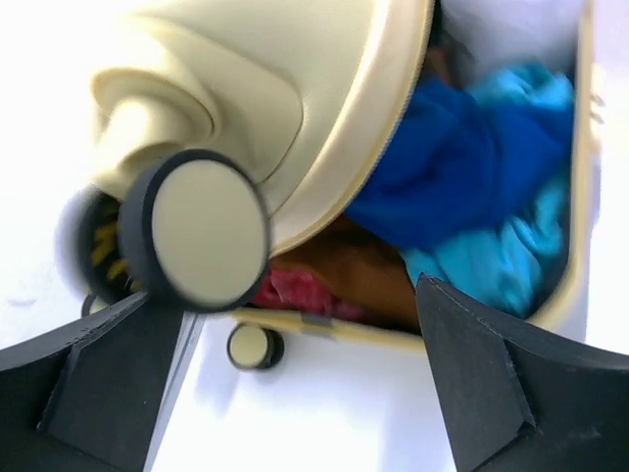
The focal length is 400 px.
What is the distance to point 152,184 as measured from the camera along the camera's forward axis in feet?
0.411

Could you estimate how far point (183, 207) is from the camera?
131 millimetres

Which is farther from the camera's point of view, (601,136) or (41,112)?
(41,112)

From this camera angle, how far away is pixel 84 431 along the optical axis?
8.7cm

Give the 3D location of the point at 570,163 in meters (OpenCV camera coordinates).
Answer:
(0.190, -0.053, 0.294)

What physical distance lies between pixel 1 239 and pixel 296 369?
362 mm

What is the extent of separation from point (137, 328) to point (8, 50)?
19.28 inches

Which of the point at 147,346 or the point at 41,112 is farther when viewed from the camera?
the point at 41,112

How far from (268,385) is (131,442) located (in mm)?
397

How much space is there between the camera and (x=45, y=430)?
0.075 metres

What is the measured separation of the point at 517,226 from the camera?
30.6cm

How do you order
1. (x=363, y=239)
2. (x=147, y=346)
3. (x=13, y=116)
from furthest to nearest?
(x=13, y=116) > (x=363, y=239) > (x=147, y=346)

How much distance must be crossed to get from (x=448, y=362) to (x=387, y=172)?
220 mm

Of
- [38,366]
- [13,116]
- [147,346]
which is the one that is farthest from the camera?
[13,116]

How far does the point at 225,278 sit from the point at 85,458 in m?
0.064

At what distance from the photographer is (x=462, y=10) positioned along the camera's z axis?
0.362 m

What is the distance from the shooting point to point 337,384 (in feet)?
1.432

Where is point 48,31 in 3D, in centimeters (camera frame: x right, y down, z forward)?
(-31.0, -23.8, 46.3)

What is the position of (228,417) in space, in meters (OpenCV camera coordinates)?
(-0.108, 0.228, 0.499)

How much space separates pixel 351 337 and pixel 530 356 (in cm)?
25.7

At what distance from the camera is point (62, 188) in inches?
19.10

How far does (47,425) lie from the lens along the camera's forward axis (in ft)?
0.246

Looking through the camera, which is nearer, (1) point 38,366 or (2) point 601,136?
(1) point 38,366
